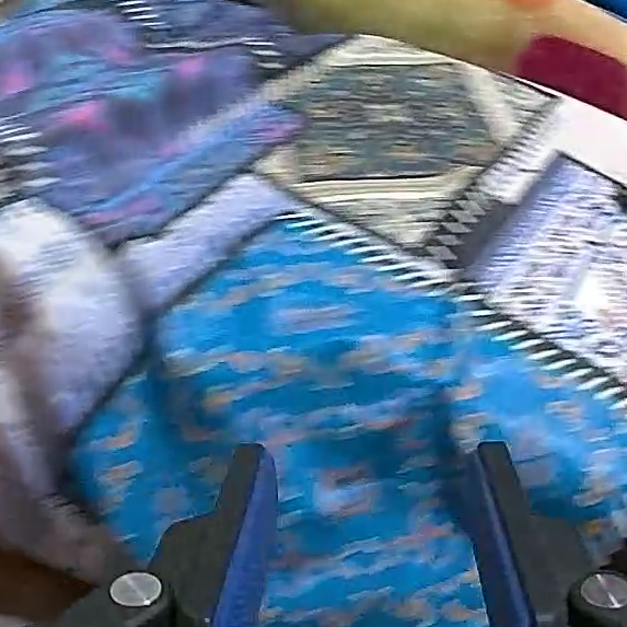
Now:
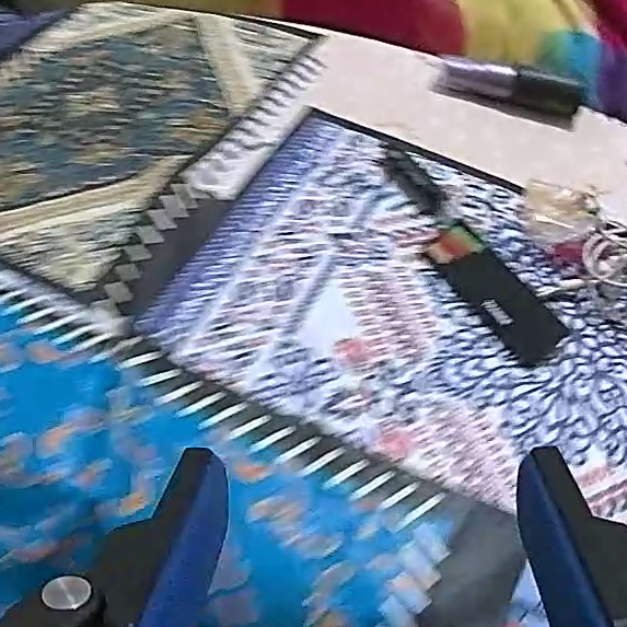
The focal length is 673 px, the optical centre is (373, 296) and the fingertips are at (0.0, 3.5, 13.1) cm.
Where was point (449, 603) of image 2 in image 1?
out of view
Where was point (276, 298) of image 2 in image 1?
[554, 275]
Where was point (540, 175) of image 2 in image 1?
out of view
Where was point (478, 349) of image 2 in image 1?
out of view
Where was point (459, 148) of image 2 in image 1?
out of view
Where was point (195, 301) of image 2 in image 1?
[497, 268]
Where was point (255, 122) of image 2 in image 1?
[520, 153]
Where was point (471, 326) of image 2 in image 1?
out of view
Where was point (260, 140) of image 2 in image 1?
[528, 167]
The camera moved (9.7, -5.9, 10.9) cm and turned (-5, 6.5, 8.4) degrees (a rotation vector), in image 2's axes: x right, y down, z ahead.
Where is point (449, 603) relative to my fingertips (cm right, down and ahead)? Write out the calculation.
Match in image 1: out of view, so can't triangulate
Estimated depth ≈ 20.9 cm
Right of the camera ≈ 2.5 cm
Down from the camera ≈ 10.3 cm
From the fingertips = (right, down, depth) − fingertips = (2.5, 10.3, 20.9) − (0.0, 3.5, 13.1) = (2.5, 6.8, 7.8) cm
Would closing now pinch that exact spot? no
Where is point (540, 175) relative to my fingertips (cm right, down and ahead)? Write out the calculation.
Match in image 1: out of view, so can't triangulate
Estimated depth ≈ 35.1 cm
Right of the camera ≈ 9.0 cm
Down from the camera ≈ -6.5 cm
From the fingertips = (right, down, depth) − fingertips = (9.0, -6.5, 35.1) − (0.0, 3.5, 13.1) = (9.0, -10.0, 22.0) cm
Would closing now pinch that exact spot? no
